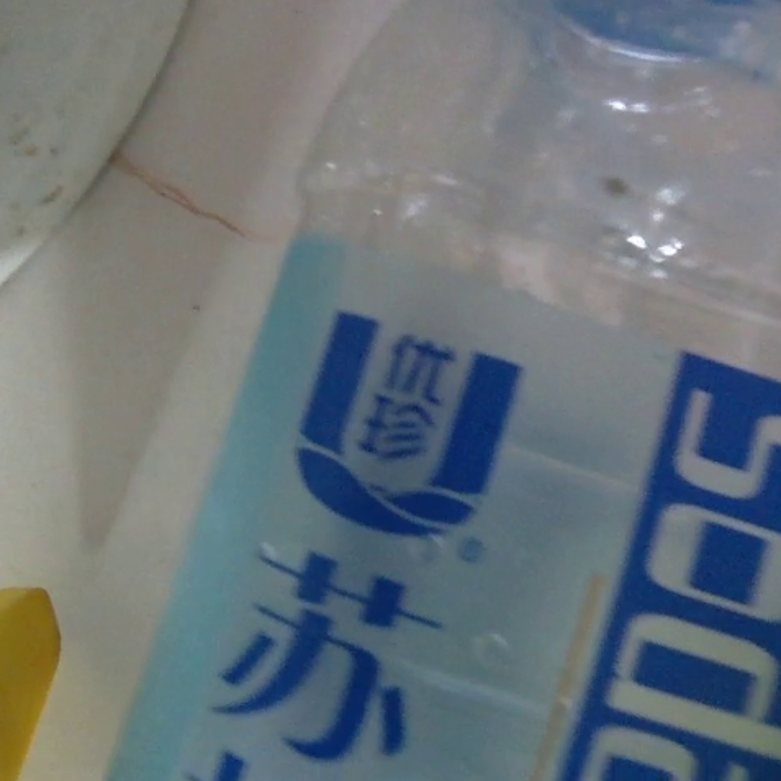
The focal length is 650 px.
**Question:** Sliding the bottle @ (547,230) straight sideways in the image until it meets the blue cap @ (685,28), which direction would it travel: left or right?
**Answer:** Right

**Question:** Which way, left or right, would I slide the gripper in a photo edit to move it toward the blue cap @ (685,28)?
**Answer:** Right

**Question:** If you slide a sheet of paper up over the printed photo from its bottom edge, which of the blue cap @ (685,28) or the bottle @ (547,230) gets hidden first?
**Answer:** The bottle

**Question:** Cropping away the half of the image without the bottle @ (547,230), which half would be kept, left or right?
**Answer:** Right

